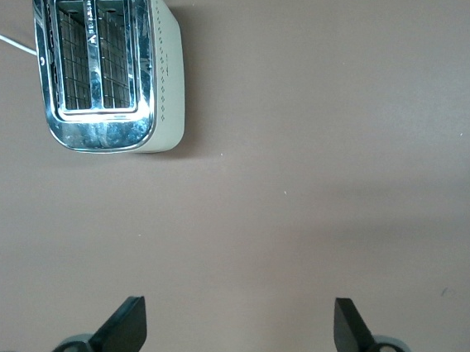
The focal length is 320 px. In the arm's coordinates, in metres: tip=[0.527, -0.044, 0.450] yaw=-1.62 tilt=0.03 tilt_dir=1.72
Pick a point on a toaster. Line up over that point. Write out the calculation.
Toaster: pixel (109, 49)
Going straight down, the gripper lands at: (261, 206)
Gap right in the image ~ -0.199 m
Gap up in the image ~ 0.241 m
Image right, in the arm's axes = (cos(yaw), sin(yaw)) = (cos(-1.62), sin(-1.62)) = (-0.049, -0.999)
Image up, in the arm's axes = (-sin(yaw), cos(yaw)) = (0.999, -0.049)
Move = gap right * image right + gap up * image up = -0.199 * (-0.049, -0.999) + 0.241 * (0.999, -0.049) = (0.251, 0.187) m
Target = tip + move = (0.527, -0.044) + (0.251, 0.187) = (0.778, 0.143) m
Distance to move = sqrt(0.251**2 + 0.187**2) = 0.313 m
Lined up before moving (within 0.02 m)? 0.313 >= 0.02, so no
